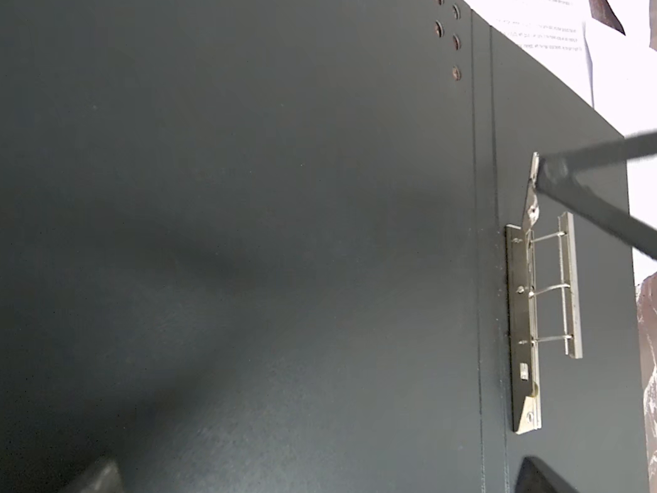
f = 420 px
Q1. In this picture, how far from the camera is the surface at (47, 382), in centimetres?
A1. Somewhere near 8.8 cm.

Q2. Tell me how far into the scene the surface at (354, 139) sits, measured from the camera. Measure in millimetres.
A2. Somewhere near 156 mm.

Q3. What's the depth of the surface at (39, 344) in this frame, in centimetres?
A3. I'd estimate 8.8 cm.

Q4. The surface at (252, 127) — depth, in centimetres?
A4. 12.7 cm.

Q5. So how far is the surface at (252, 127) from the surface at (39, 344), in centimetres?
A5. The distance is about 7.6 cm.

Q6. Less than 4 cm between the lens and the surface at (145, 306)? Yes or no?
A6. no

